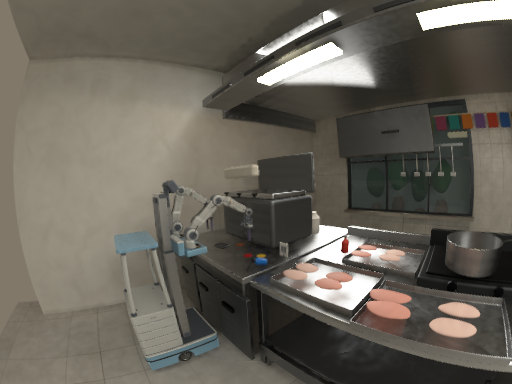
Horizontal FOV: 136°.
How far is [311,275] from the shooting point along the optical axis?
1.388 m

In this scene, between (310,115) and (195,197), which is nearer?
(195,197)

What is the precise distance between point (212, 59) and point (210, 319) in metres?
3.369

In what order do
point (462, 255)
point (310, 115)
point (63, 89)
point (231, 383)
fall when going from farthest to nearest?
point (310, 115), point (63, 89), point (231, 383), point (462, 255)

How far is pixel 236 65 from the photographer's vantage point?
2968mm

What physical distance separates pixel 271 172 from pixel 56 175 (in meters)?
2.752

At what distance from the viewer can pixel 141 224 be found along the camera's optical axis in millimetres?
2499

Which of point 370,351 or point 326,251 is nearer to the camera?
point 370,351

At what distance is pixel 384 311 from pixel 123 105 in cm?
322.1

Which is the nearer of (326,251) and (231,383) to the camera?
(231,383)

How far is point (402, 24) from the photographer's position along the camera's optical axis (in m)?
0.901

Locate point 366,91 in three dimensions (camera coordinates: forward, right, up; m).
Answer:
(2.669, 1.643, 1.495)

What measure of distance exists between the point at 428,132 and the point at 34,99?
17.693 feet

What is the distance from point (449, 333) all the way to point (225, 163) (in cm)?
323.7

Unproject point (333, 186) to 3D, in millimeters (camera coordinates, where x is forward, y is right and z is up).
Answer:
(4338, 1634, 116)

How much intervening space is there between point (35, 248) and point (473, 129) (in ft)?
20.687

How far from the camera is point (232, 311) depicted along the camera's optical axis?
4.734 feet

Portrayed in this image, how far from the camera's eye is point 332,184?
435.4cm

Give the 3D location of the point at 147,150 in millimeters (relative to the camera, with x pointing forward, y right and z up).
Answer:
(2529, -1415, 541)

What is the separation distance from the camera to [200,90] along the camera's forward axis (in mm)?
2959

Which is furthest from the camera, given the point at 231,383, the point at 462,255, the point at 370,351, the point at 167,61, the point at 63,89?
the point at 167,61

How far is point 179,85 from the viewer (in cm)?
274.2

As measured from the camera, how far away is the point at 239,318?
1451 millimetres
